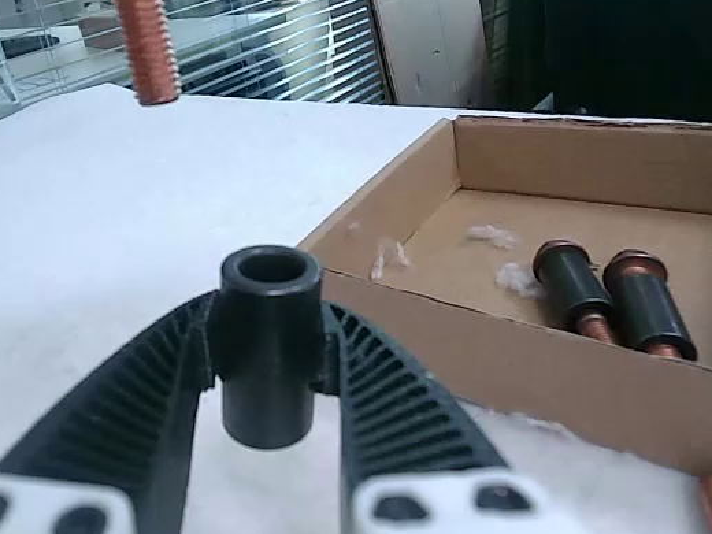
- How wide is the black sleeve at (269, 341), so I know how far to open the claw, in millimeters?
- 22 mm
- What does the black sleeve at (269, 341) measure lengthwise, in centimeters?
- 4.1 cm
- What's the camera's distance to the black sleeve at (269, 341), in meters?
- 0.113 m
